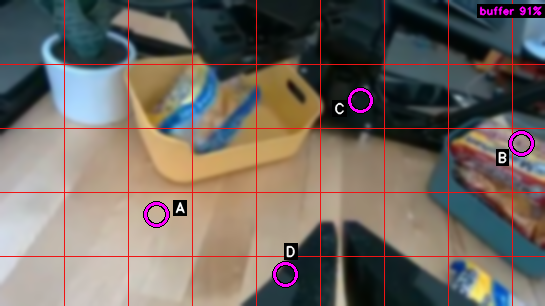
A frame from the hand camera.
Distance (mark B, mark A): 434 mm
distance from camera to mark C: 585 mm
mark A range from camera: 401 mm
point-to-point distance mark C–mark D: 541 mm
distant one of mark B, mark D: mark B
